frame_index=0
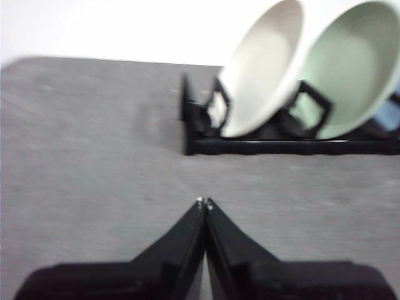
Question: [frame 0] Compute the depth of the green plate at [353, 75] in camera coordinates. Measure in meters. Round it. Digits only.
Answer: 0.42

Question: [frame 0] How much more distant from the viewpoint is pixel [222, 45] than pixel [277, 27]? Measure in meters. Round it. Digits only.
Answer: 0.33

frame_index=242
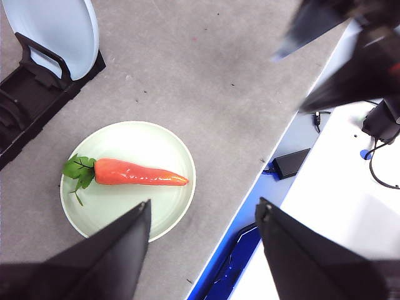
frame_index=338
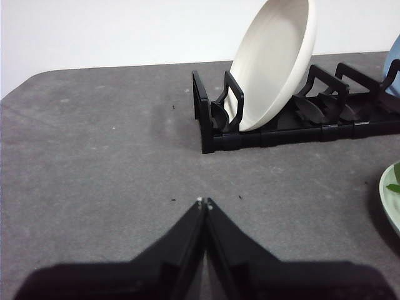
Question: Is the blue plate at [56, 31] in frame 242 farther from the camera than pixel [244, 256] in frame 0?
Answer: yes

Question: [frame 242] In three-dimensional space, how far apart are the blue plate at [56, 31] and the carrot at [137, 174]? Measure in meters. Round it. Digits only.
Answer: 0.28

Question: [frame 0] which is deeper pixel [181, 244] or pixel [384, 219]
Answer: pixel [384, 219]

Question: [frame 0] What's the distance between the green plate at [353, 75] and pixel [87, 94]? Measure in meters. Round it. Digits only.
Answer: 0.45

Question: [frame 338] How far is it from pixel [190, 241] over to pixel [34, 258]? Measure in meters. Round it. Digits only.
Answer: 0.23

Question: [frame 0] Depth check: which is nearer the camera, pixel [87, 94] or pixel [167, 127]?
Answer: pixel [167, 127]

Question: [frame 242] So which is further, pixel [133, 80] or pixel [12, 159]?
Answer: pixel [133, 80]

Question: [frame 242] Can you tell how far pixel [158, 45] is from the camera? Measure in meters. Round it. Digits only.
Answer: 0.57

